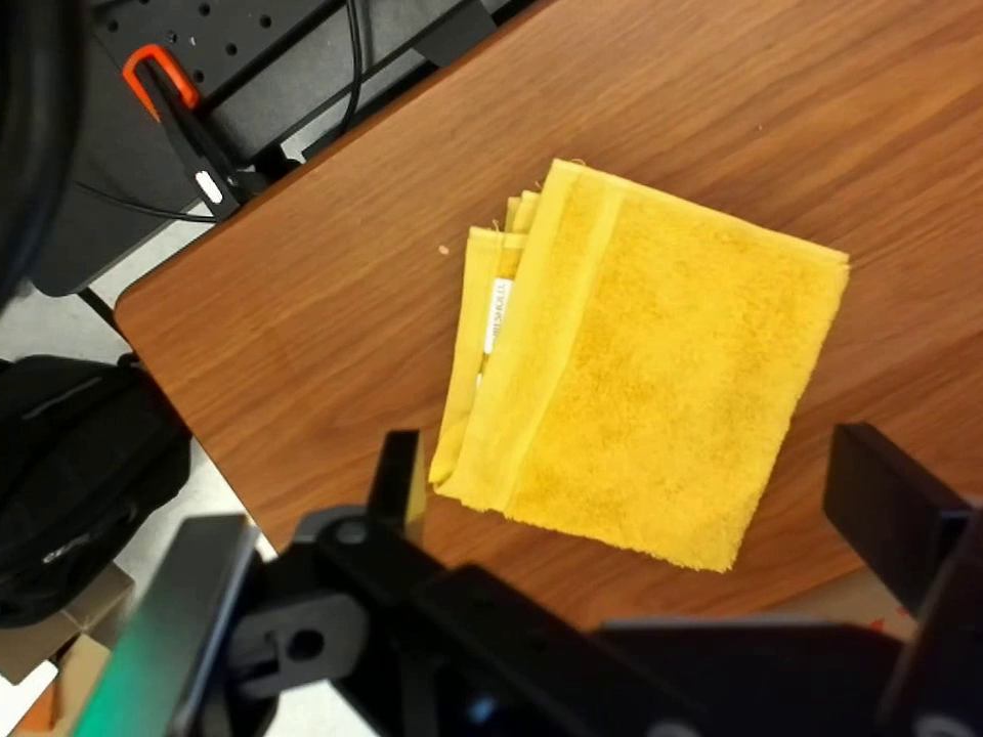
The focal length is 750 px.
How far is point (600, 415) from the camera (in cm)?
40.5
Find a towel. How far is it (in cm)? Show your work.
Position in the image: (653, 359)
Opposite edges: (564, 533), (678, 199)
Size in pixels = sqrt((678 - 564)^2 + (533 - 199)^2) = 353 px
True size: about 18.9 cm
Depth = focal length * true size / size in pixels = 750 * 18.9 / 353 = 40.2 cm
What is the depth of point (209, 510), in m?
1.344
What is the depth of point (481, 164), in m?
0.393
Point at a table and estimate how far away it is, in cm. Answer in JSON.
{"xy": [305, 338], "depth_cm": 43.2}
